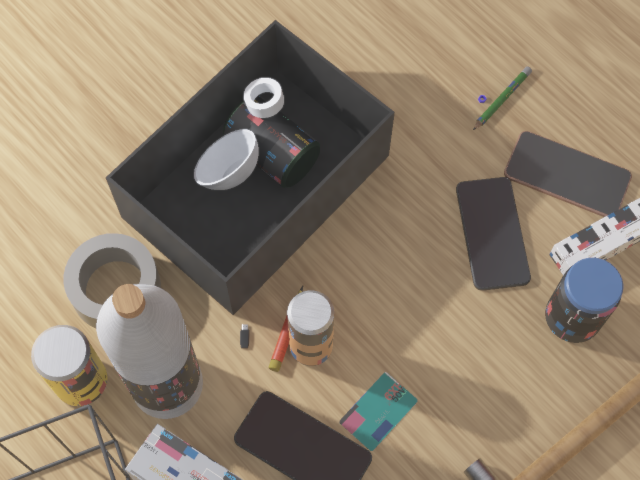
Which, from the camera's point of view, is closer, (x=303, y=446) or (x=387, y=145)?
(x=303, y=446)

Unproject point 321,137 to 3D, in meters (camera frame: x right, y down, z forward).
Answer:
(0.002, -0.137, 1.497)

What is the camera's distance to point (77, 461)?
133.4cm

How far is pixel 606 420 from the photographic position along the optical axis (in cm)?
133.0

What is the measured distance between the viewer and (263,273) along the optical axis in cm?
138.8

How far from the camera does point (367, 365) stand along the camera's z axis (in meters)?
1.380

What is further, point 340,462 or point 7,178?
point 7,178

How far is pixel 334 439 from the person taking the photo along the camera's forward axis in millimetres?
1337

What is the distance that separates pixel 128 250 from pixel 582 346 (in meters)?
0.574

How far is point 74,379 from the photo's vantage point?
1.259 meters

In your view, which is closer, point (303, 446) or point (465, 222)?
point (303, 446)

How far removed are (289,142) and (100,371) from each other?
36.5 centimetres

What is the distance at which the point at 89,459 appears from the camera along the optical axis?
4.379 feet

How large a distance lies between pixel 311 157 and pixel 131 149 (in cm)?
24.6

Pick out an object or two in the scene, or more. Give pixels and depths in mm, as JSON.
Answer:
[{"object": "phone", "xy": [492, 234], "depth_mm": 1438}]

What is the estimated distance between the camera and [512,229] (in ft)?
4.729

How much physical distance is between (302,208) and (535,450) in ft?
1.317

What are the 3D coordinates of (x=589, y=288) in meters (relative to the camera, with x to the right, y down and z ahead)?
(0.310, 0.056, 1.290)
